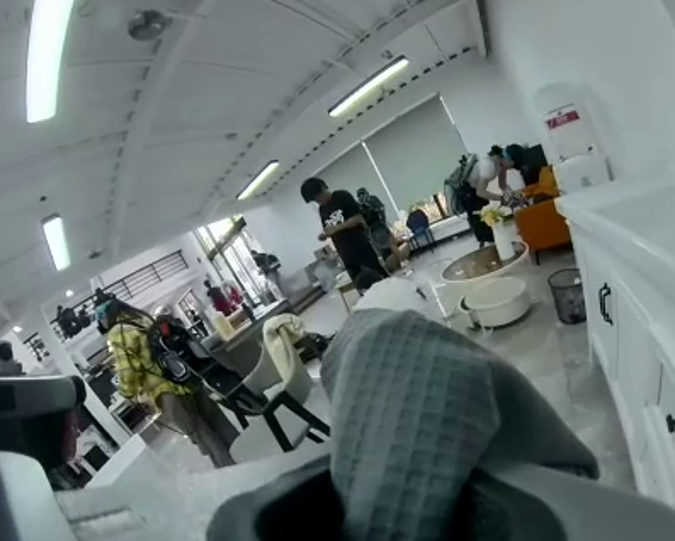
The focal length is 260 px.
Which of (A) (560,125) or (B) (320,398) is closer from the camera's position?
(A) (560,125)

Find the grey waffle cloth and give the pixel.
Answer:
(414, 415)

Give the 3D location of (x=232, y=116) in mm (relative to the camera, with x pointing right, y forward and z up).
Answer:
(-1346, 3049, 1933)

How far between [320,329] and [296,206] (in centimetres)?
374.7

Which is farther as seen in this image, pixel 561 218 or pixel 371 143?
pixel 371 143

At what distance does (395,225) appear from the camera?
5.557 metres

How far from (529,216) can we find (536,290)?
2.328 ft

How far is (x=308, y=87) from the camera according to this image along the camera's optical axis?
3.237m

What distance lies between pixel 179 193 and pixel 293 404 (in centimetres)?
433.0

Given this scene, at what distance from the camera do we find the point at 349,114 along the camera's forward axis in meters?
4.626

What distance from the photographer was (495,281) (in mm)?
1780

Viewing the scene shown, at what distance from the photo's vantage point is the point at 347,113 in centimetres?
453.8

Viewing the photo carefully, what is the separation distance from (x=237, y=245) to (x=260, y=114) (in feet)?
11.976

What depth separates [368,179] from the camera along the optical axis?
5491 mm

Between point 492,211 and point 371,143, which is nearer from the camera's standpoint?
point 492,211

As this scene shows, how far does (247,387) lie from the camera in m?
1.251

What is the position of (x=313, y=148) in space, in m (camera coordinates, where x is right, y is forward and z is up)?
(-0.562, 5.579, 2.655)

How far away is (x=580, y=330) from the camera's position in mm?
1038
